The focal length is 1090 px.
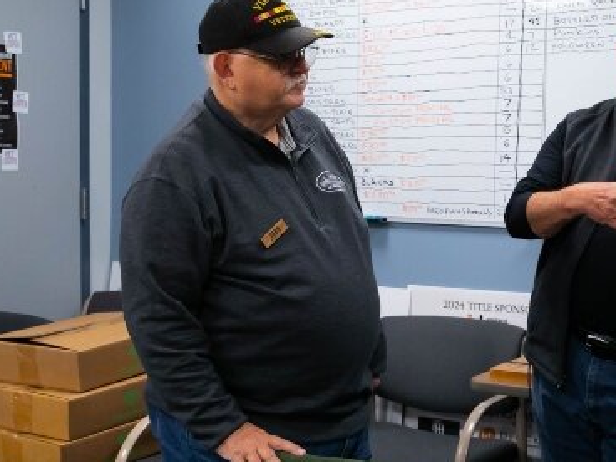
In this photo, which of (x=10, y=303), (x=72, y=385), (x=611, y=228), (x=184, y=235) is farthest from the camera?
(x=10, y=303)

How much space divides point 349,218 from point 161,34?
2.27 meters

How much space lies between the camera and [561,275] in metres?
2.41

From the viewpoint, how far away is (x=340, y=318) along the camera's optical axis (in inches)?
78.0

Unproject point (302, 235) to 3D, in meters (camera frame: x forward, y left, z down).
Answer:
(1.96, 0.01, 0.01)

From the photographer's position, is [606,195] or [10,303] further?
[10,303]

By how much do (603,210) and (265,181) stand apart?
71cm

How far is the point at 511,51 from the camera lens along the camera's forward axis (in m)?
3.24

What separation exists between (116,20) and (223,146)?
249cm

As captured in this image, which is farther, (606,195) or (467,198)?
(467,198)

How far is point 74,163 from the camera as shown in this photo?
4169 mm

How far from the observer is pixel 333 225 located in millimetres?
2037

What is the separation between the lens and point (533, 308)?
250cm

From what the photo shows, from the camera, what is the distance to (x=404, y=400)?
10.8 ft

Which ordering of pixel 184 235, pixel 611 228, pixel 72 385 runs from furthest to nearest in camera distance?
1. pixel 72 385
2. pixel 611 228
3. pixel 184 235

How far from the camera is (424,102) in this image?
11.3ft

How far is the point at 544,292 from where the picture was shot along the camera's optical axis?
2.46 metres

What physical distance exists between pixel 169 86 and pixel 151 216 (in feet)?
7.62

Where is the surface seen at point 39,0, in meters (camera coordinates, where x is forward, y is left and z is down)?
(4.00, 0.96, -0.82)

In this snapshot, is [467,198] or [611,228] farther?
[467,198]

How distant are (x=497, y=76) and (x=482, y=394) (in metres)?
0.96

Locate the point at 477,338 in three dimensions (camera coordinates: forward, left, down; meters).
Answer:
(3.19, -0.50, 0.32)

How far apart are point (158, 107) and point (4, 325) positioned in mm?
1005
